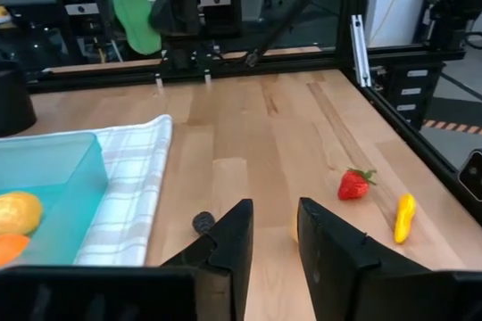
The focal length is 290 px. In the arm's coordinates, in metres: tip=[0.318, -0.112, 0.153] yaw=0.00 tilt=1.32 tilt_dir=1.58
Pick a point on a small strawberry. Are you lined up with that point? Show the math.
Small strawberry: at (353, 188)
Going straight down, the gripper lands: below the image
Error right in the image: about 0.099 m
Error up in the image: about 0.169 m
Image right, in the arm's axes = (cos(yaw), sin(yaw)) = (cos(0.00), sin(0.00)) = (1.000, 0.000)
Image up, in the arm's axes = (-sin(yaw), cos(yaw)) = (0.000, 1.000)
Move = error right * image right + error up * image up = 0.099 * (1.000, 0.000) + 0.169 * (0.000, 1.000) = (0.099, 0.169) m
New position = tip + move = (0.318, -0.112) + (0.099, 0.169) = (0.417, 0.057) m
Distance to move = sqrt(0.099^2 + 0.169^2) = 0.196 m
Lined up (within 0.02 m)? 0.196 >= 0.02, so no
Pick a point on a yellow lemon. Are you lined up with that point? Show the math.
Yellow lemon: at (8, 215)
Going straight down, the gripper lands: below the image
Error right in the image: about -0.251 m
Error up in the image: about 0.123 m
Image right, in the arm's axes = (cos(yaw), sin(yaw)) = (cos(0.00), sin(0.00)) = (1.000, 0.000)
Image up, in the arm's axes = (-sin(yaw), cos(yaw)) = (0.000, 1.000)
Move = error right * image right + error up * image up = -0.251 * (1.000, 0.000) + 0.123 * (0.000, 1.000) = (-0.251, 0.123) m
New position = tip + move = (0.318, -0.112) + (-0.251, 0.123) = (0.067, 0.011) m
Distance to move = sqrt((-0.251)^2 + 0.123^2) = 0.280 m
Lined up (within 0.02 m)? 0.280 >= 0.02, so no
